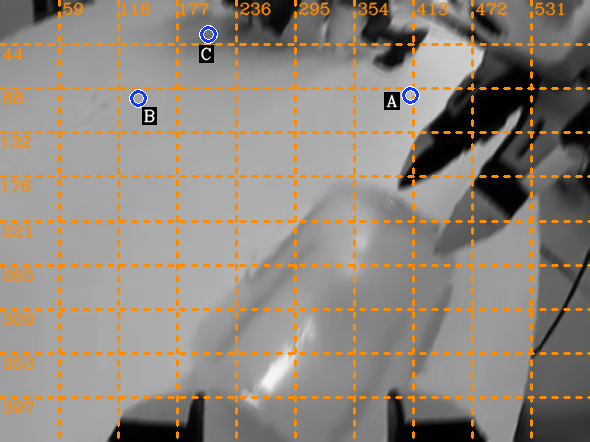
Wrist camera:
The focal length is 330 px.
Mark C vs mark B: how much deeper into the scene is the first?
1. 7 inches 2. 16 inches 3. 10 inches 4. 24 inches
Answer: 1.
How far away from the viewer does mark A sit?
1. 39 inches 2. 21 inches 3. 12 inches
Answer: 2.
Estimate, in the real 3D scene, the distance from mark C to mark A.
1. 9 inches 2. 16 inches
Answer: 2.
